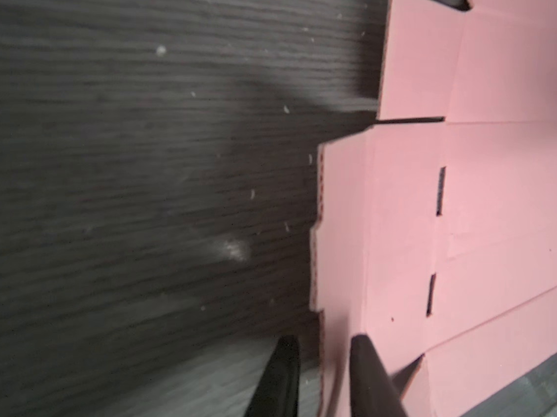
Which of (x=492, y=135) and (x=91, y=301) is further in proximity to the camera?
(x=492, y=135)

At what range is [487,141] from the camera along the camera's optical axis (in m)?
0.124

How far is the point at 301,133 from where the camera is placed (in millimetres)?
100

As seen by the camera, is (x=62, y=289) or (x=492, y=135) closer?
(x=62, y=289)

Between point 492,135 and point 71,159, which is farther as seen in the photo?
point 492,135

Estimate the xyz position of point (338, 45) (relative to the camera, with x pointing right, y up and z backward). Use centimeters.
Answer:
(1.9, 4.7, -9.5)

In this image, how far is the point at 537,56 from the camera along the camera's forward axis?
12.3cm

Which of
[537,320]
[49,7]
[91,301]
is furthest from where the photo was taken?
[537,320]

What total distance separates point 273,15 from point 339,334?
0.327 feet

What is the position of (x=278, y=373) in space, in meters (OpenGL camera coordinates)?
(0.001, -0.036, -0.082)

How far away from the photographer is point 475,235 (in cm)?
13.8

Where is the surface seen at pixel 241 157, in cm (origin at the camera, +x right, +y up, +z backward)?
(-1.0, 1.4, -9.6)

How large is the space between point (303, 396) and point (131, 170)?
99 mm

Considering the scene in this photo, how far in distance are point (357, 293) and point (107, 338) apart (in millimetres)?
76

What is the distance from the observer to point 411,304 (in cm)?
13.3

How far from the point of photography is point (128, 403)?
10.4cm

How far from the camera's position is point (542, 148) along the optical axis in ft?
0.465

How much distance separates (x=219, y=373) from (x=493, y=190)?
12.7 cm

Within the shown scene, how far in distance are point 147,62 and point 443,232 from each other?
118mm

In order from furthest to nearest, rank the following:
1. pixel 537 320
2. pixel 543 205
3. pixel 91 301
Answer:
pixel 537 320
pixel 543 205
pixel 91 301

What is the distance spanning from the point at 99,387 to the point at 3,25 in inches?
3.29

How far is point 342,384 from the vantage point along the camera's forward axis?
122 millimetres

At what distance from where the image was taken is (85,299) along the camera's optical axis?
0.091m
